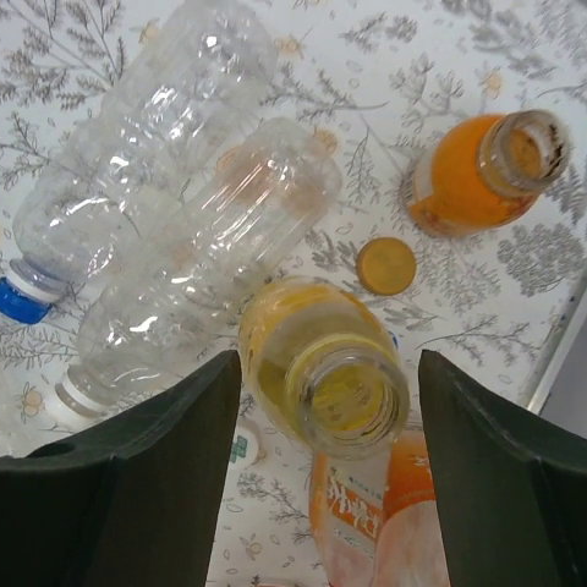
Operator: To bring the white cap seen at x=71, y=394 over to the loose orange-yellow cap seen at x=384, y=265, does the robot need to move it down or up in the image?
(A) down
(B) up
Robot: (B)
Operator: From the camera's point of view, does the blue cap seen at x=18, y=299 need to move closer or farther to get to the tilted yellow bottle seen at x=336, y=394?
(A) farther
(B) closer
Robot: (B)
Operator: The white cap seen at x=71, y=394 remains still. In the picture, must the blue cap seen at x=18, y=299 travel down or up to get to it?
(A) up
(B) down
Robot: (B)
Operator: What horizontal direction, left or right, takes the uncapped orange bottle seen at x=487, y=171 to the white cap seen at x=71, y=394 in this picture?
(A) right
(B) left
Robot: (B)
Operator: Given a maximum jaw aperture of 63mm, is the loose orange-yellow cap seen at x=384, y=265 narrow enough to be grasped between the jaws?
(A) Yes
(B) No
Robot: (A)
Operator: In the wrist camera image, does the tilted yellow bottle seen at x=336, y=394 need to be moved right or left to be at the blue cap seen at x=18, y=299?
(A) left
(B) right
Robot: (A)
